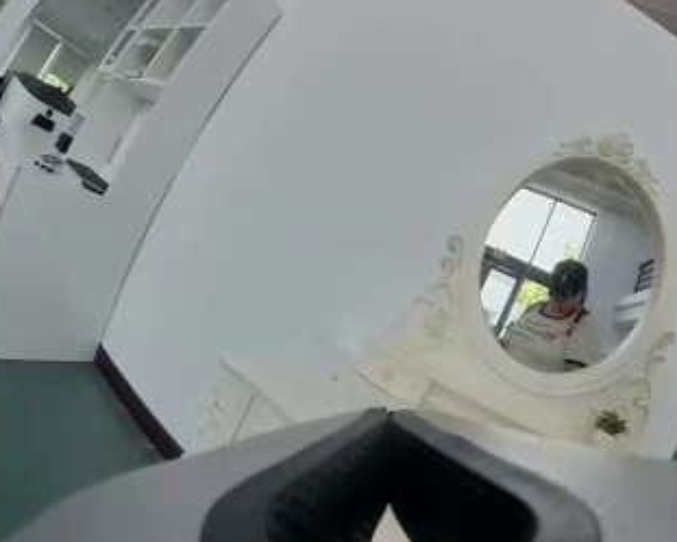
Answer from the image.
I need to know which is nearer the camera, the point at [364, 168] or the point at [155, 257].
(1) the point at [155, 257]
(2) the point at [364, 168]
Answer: 2
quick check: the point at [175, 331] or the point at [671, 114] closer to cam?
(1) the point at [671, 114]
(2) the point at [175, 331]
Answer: 1
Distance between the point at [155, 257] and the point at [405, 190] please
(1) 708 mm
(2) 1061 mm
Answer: 2
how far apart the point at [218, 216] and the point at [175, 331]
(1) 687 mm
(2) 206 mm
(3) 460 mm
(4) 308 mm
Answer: 3
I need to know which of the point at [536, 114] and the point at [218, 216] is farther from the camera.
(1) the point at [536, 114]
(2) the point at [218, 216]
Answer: 2
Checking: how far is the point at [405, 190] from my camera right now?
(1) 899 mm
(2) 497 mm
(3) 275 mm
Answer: 1
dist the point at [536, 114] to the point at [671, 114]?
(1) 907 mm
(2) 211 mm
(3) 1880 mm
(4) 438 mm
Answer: 4
